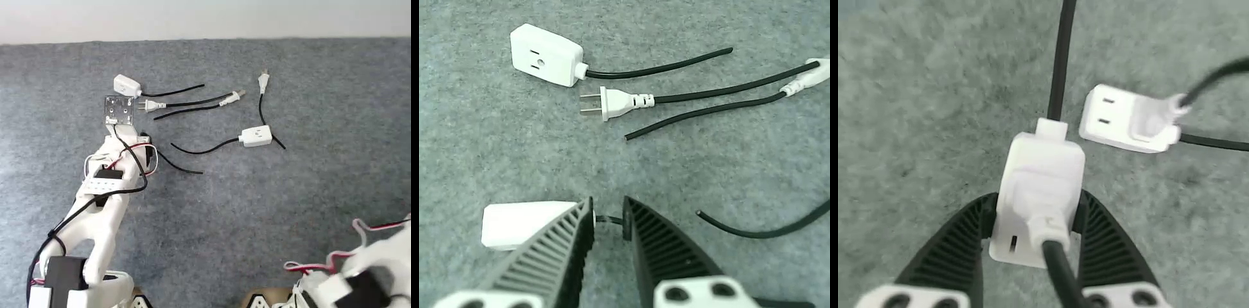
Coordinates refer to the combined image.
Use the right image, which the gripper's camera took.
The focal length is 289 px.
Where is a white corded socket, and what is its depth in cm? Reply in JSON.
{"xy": [1040, 169], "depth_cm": 11.7}
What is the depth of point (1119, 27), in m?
0.189
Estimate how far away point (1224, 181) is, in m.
0.186
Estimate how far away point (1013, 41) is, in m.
0.180
